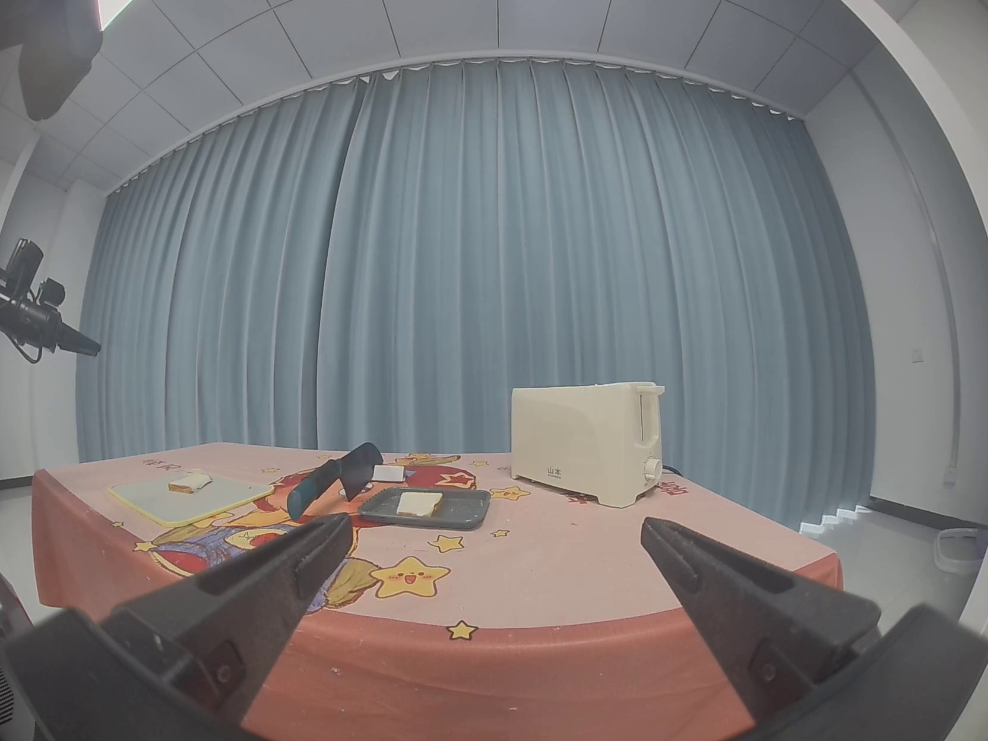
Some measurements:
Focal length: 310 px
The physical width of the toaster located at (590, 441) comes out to 15 cm.
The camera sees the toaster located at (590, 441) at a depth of 40 cm.
